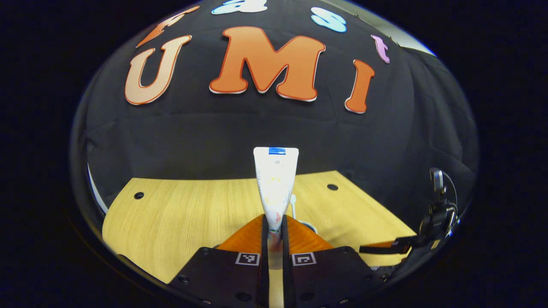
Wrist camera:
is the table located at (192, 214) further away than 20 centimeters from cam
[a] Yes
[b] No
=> a
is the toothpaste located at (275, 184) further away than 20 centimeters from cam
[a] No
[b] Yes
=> a
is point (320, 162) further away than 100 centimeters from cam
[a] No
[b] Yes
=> a
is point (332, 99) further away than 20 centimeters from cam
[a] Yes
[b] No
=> a
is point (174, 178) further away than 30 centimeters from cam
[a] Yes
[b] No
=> a
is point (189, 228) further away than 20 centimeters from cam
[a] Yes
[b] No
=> a
